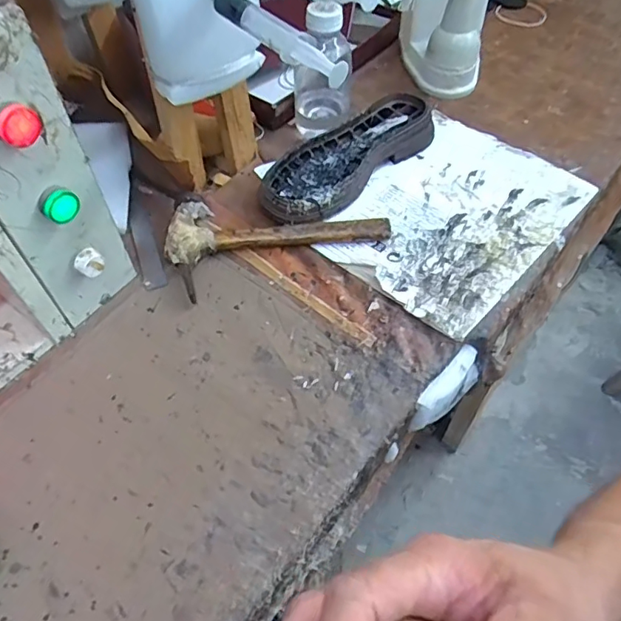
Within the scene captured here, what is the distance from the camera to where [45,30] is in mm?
601

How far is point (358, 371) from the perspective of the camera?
487mm

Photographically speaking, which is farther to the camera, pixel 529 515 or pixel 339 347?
pixel 529 515

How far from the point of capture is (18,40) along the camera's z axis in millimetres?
339

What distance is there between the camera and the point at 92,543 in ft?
1.33

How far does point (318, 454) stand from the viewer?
1.450ft

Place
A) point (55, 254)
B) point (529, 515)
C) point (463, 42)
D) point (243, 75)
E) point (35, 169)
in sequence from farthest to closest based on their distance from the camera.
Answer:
point (529, 515) → point (463, 42) → point (243, 75) → point (55, 254) → point (35, 169)

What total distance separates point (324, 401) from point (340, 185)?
0.24m

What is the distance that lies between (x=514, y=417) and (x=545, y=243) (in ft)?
2.35

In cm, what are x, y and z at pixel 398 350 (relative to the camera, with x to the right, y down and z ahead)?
(8.4, 3.7, 50.0)

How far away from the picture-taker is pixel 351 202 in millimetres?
594

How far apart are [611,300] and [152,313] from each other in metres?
1.23

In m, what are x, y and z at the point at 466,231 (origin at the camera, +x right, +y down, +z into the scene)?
(0.171, -0.086, 0.573)

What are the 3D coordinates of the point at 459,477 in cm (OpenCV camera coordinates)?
(30.9, 34.8, 110.2)

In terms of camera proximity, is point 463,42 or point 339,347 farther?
point 463,42

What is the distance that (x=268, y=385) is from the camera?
0.48m

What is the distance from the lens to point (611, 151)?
0.65 m

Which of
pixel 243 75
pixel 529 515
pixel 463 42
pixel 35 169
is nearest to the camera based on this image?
pixel 35 169

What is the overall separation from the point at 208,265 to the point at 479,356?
0.30 metres

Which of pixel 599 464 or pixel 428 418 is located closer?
pixel 428 418

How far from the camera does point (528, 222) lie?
0.58 metres

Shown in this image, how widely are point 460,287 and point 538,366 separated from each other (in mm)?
822

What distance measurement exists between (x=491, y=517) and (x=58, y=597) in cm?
89.5
